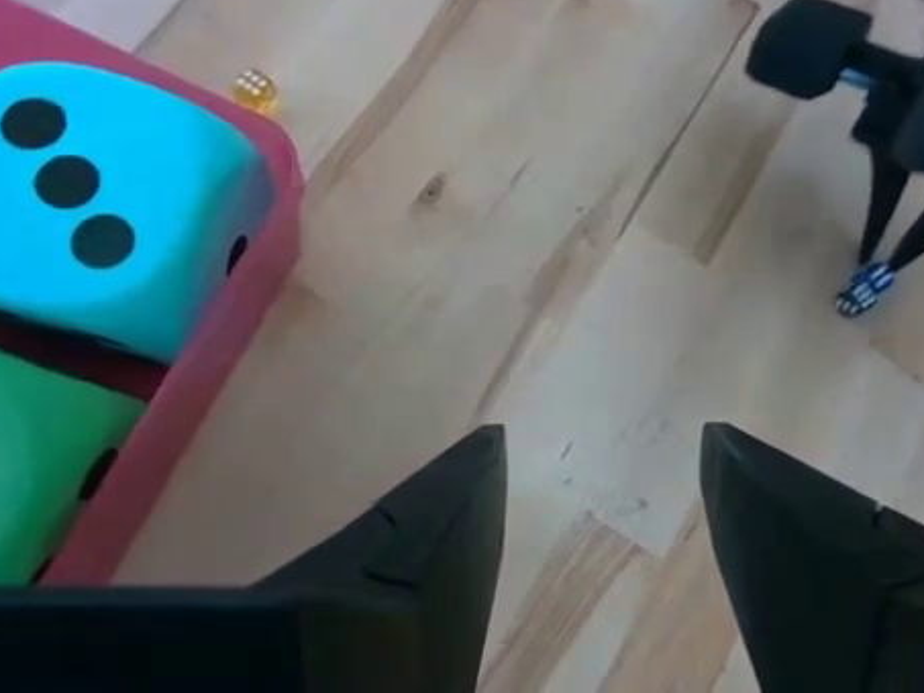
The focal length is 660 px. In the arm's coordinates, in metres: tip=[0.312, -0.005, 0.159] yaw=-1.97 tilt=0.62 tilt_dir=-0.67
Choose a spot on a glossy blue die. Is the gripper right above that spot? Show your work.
Glossy blue die: pixel (86, 196)
Where the gripper would land: (494, 477)
Offset right in the picture ≈ -0.131 m
Offset up in the picture ≈ 0.077 m
Picture right, in the arm's axes = (cos(yaw), sin(yaw)) = (cos(-1.97), sin(-1.97)) = (-0.389, -0.921)
Picture up, in the arm's axes = (-sin(yaw), cos(yaw)) = (0.921, -0.389)
Move = offset right · picture right + offset up · picture up = -0.131 · (-0.389, -0.921) + 0.077 · (0.921, -0.389) = (0.122, 0.091) m
New position = tip + move = (0.312, -0.005) + (0.122, 0.091) = (0.434, 0.086) m
Distance to move = √(0.122² + 0.091²) = 0.152 m
Lined up (within 0.02 m)? 0.152 ≥ 0.02, so no
